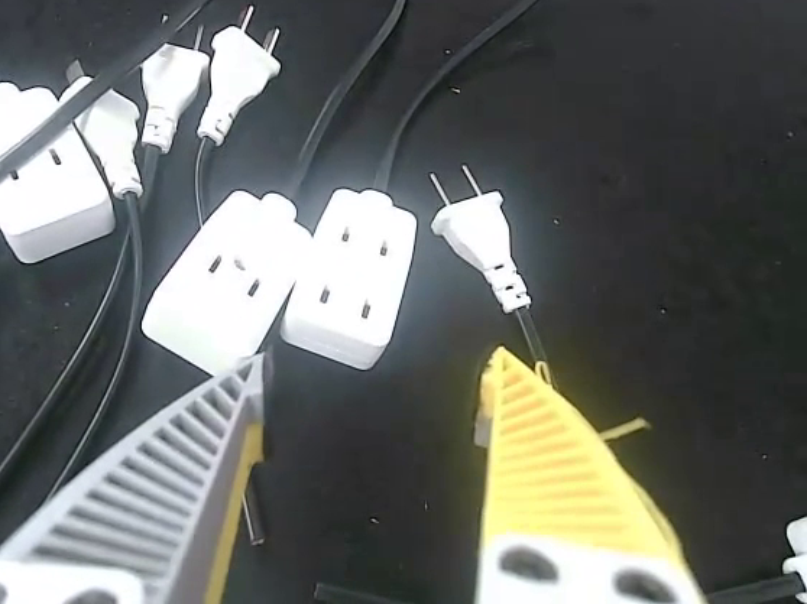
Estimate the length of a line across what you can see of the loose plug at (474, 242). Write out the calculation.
Physical size ≈ 2.0 cm
Opposite edges: (451, 249), (510, 233)
Size in the image = √((510 - 451)² + (249 - 233)²) = 61 px
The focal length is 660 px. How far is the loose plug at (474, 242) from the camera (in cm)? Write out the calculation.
Distance = focal length × physical size / size in the image = 660 × 2.0 / 61 = 21.6 cm
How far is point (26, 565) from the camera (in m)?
0.08
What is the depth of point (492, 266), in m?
0.21
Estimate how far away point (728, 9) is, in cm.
31.7
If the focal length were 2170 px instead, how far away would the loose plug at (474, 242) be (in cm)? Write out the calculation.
Distance = focal length × physical size / size in the image = 2170 × 2.0 / 61 = 71.1 cm
